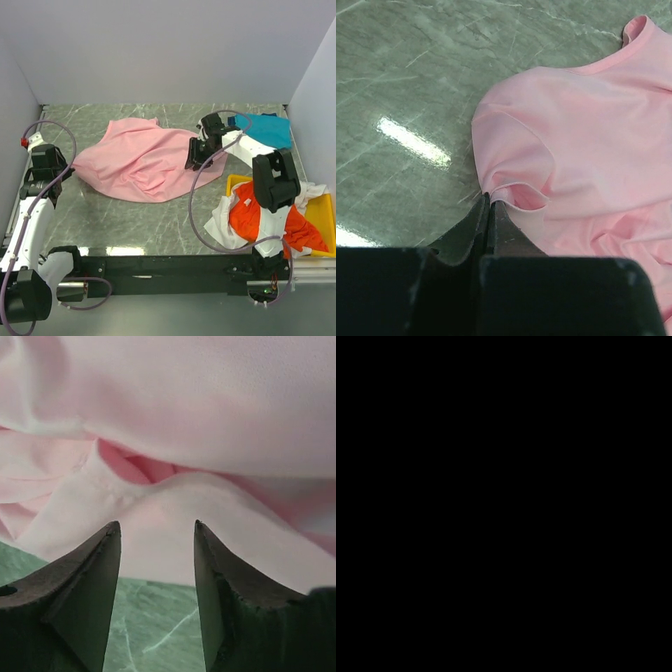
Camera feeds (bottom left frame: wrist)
If the end effector travels 20 millimetres straight along where it's pointed, does it stop short of the pink cloth at column 229, row 386? True or false?
True

Which way should I jog the tool to line it up with the pink cloth at column 229, row 386, left or right?
To reach the pink cloth at column 229, row 386, the hand has to go right.

